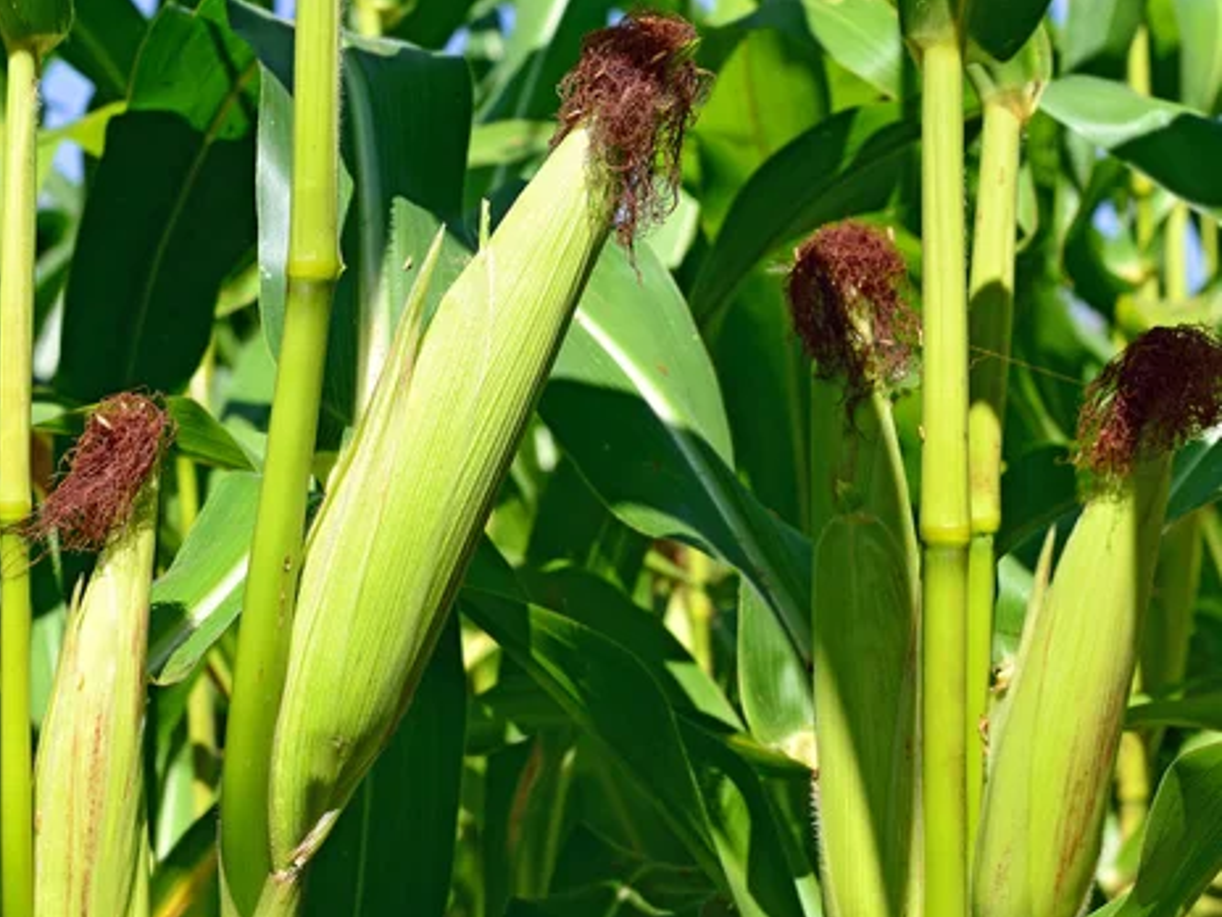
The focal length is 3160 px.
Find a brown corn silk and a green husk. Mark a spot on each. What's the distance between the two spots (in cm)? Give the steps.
Brown corn silk: pixel (636, 111), depth ≈ 92.5 cm
Green husk: pixel (446, 451), depth ≈ 90.8 cm
Gap across the image ≈ 11.4 cm
Depth gap = 92.5 − 90.8 = 1.7 cm
Total distance = √(gap across the image² + depth gap²) = √(11.4² + 1.7²) = 11.5 cm
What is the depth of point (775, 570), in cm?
119.8
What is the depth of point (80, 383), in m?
1.353
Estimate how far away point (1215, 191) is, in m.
1.292
